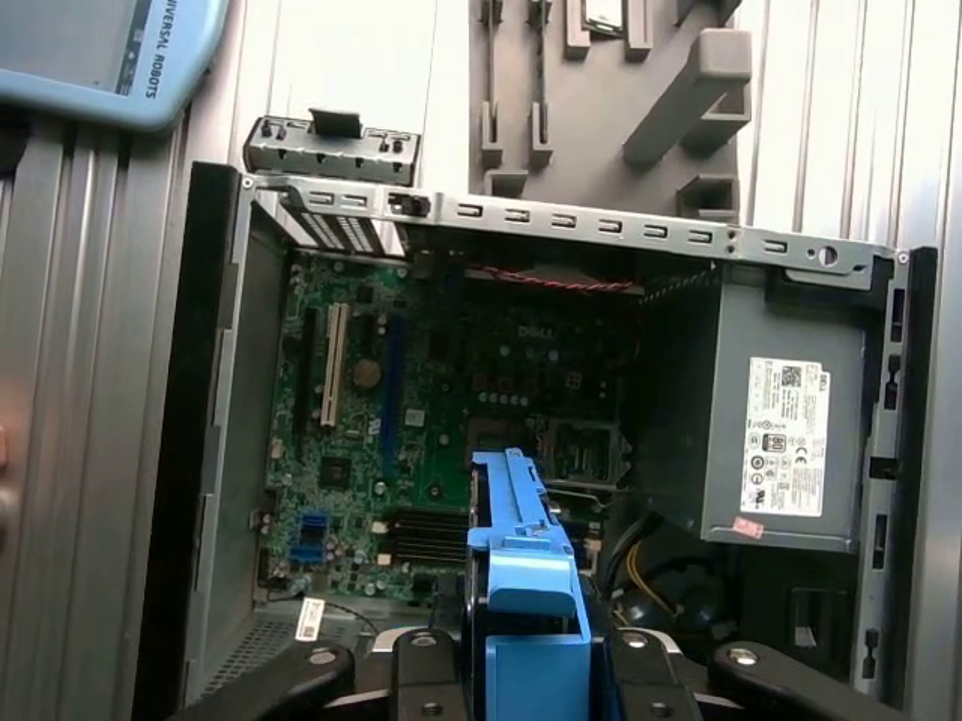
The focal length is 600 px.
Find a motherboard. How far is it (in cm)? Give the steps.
Location: (409, 374)
Edge pixels: (274, 418), (626, 455)
Apparent size = √((626 - 274)² + (455 - 418)²) = 354 px
Real size ≈ 24.7 cm
Distance from the camera = focal length · real size / apparent size = 600 · 24.7 / 354 = 41.9 cm
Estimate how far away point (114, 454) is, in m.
0.431
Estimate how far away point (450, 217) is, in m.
0.274
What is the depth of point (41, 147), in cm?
43.2
